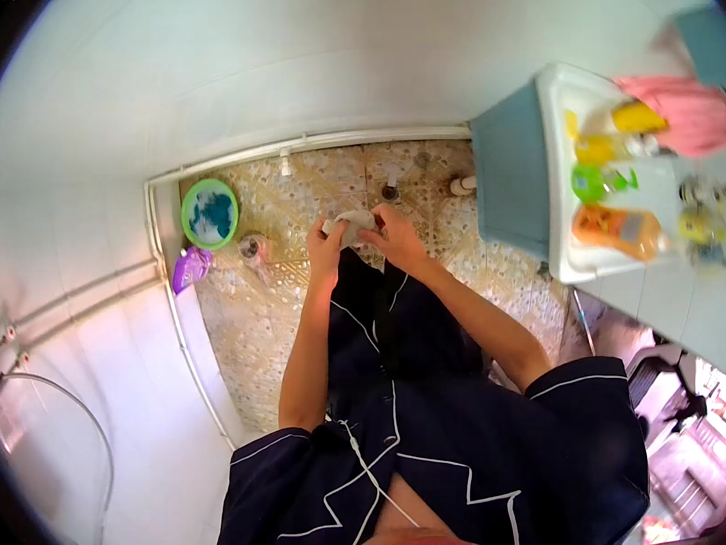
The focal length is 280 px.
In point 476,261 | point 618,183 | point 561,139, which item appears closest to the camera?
point 618,183

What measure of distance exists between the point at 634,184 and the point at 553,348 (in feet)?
4.762

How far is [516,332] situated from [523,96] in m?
0.550

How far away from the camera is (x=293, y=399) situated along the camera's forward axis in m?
0.381

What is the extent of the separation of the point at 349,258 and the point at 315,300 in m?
0.385

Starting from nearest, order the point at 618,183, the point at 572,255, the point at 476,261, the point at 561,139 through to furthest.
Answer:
the point at 618,183 < the point at 561,139 < the point at 572,255 < the point at 476,261

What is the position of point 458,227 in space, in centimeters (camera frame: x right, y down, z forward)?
(46.4, -21.9, 129.4)

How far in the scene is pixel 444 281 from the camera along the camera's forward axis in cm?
43.5

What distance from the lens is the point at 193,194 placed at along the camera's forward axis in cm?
114.5

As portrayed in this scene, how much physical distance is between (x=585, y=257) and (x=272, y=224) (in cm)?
127.0

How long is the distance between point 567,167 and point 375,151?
924 millimetres

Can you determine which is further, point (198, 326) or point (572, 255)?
point (198, 326)

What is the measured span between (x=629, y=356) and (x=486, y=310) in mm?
2141

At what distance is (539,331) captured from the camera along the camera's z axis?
1.381m

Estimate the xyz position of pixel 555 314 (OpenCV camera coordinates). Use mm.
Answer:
(1118, 254, 1328)

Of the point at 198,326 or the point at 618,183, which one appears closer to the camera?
the point at 618,183

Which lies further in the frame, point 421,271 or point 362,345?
point 362,345

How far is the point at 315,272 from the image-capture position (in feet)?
1.495

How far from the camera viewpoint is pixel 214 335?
1.436 metres

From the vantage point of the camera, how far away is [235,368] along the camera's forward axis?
4.862 feet

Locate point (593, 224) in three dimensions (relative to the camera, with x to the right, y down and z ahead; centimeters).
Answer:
(45.5, -9.3, 40.4)

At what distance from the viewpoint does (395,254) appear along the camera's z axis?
1.525 feet

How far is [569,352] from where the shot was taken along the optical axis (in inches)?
53.16
